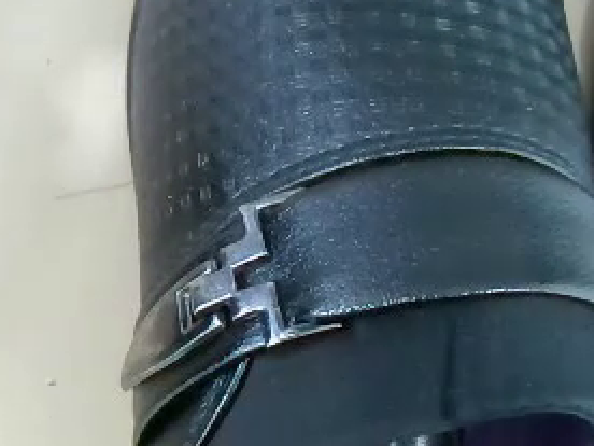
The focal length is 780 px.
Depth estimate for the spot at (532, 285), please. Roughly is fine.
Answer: Around 4 inches.
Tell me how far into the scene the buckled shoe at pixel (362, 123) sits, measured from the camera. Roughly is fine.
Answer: It's 5 inches away.
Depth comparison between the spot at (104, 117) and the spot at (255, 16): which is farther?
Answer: The spot at (104, 117), it's more distant.
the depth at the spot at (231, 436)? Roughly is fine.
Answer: Somewhere near 4 inches.
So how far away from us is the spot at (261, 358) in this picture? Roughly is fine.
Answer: The camera is 4 inches from the spot at (261, 358).
